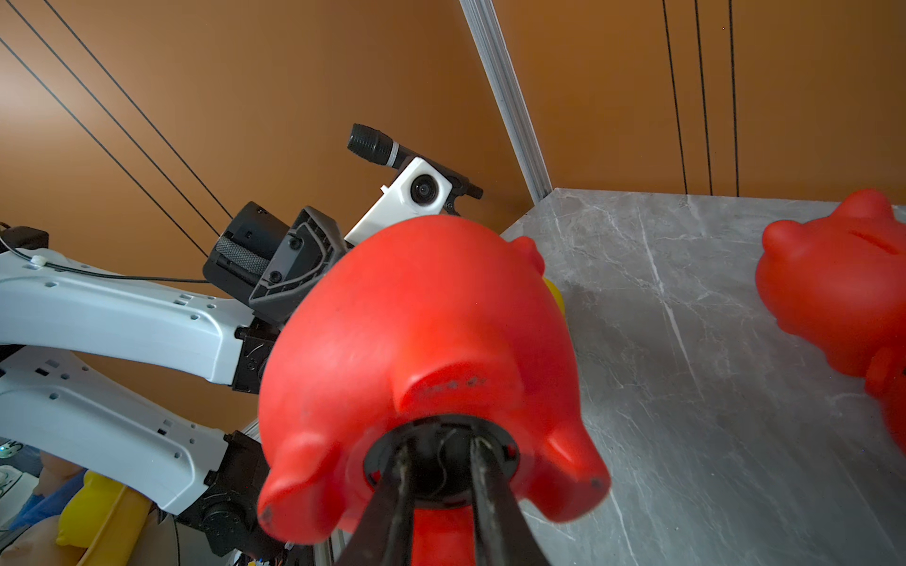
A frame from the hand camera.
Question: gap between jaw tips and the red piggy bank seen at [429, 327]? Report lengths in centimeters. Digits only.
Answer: 4.3

